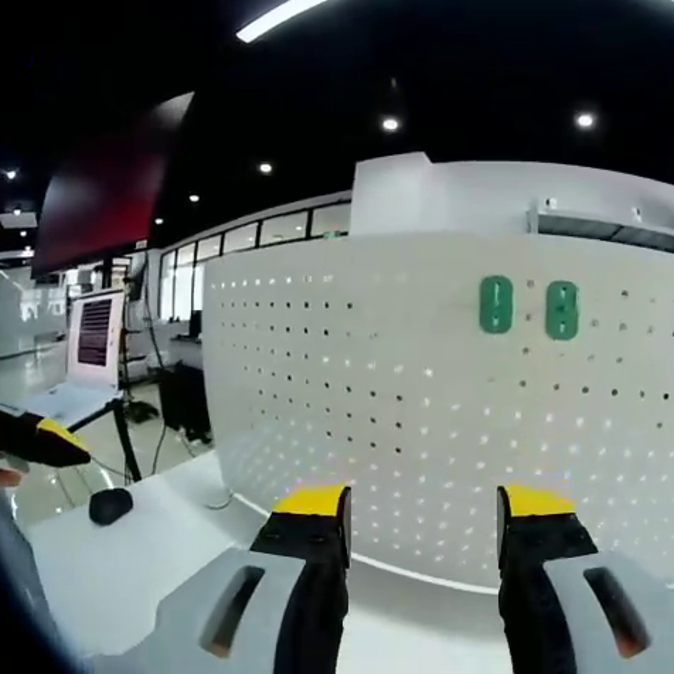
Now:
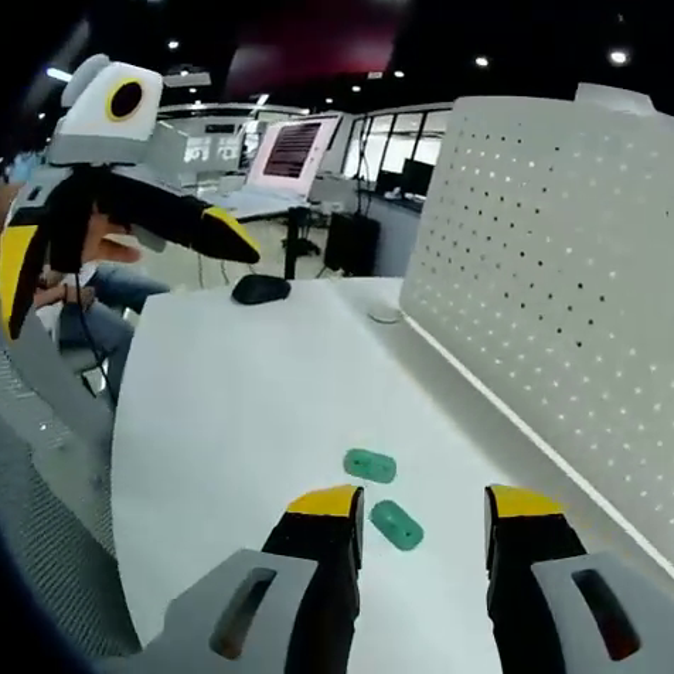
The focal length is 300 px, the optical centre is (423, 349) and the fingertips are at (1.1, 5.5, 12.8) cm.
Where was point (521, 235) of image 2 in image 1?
[307, 368]
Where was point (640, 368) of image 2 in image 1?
[471, 446]
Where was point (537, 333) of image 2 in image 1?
[356, 454]
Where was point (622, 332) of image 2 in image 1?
[434, 422]
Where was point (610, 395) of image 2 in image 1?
[455, 482]
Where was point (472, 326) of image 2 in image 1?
[296, 468]
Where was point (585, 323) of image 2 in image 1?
[395, 428]
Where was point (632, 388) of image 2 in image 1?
[474, 466]
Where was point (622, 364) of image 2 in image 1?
[450, 450]
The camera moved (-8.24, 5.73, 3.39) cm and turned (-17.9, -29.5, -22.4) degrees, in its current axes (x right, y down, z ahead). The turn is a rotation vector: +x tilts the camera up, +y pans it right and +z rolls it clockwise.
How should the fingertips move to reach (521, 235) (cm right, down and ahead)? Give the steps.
In image 1: (307, 368)
Lens distortion: too large to triangulate
Depth by eye ≈ 29.9 cm
Right of the camera ≈ 10.7 cm
Down from the camera ≈ -12.4 cm
From the fingertips = (right, down, depth) - fingertips = (10.7, -12.4, 29.9) - (1.1, 5.5, 12.8) = (9.6, -17.9, 17.1) cm
Is that point where the fingertips would close? no
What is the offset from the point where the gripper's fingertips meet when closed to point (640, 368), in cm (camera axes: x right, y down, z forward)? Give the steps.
In image 1: (471, 446)
Lens distortion: too large to triangulate
Depth by eye ≈ 21.9 cm
Right of the camera ≈ 19.6 cm
Down from the camera ≈ 1.8 cm
From the fingertips = (right, down, depth) - fingertips = (19.6, 1.8, 21.9) - (1.1, 5.5, 12.8) = (18.5, -3.7, 9.1) cm
Is that point where the fingertips would close? no
